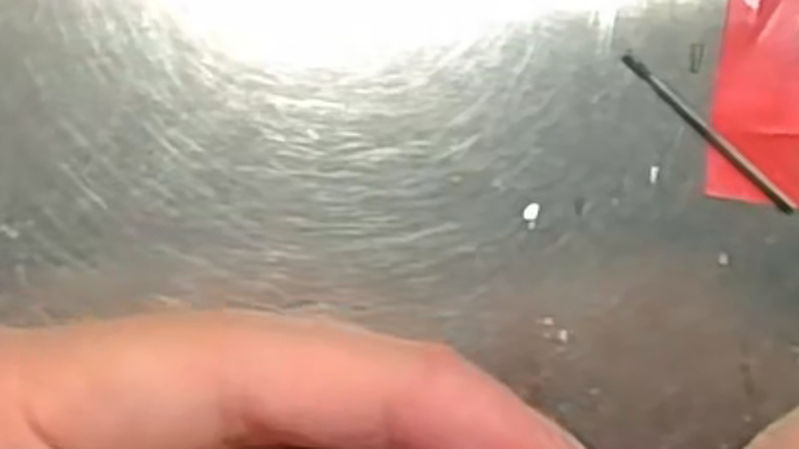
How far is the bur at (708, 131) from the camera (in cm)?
22.2
